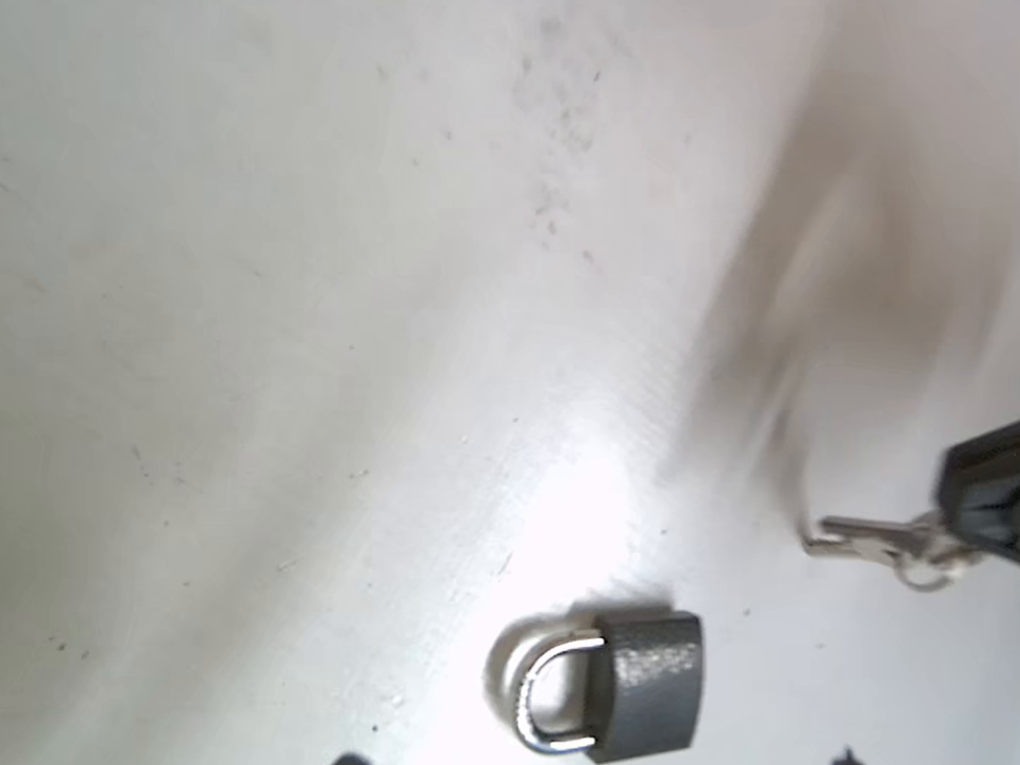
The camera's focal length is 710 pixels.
Question: How much length does the small black padlock have?
A) 21.0cm B) 7.6cm C) 4.6cm D) 12.7cm
Answer: C) 4.6cm

Question: What's the depth of the small black padlock in this frame?
A) 25.1cm B) 17.1cm
Answer: B) 17.1cm

